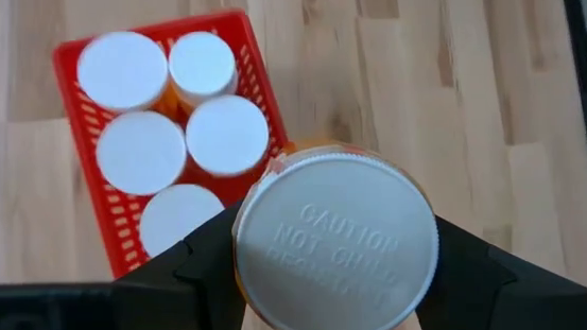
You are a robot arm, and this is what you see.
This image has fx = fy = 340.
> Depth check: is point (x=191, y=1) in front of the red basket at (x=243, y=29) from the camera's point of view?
nope
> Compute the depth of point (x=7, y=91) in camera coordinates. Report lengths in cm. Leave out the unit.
23.5
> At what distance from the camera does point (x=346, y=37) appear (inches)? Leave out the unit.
11.3
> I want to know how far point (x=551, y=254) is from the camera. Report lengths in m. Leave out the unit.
0.306
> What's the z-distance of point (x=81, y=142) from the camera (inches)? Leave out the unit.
7.4
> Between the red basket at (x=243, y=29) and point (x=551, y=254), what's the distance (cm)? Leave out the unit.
32.5
